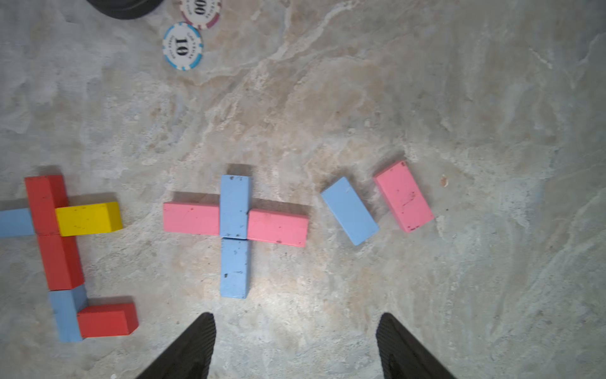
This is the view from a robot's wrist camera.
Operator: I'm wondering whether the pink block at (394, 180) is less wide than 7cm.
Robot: yes
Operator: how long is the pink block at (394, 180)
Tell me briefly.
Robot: around 6.1cm
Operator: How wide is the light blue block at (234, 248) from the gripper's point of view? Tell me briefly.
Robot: 3.1cm wide.
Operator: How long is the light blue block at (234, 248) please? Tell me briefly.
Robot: I'd put the light blue block at (234, 248) at 6.0cm.
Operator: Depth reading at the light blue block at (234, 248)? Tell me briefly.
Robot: Estimated at 22.3cm.
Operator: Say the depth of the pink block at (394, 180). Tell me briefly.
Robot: 20.2cm or so.
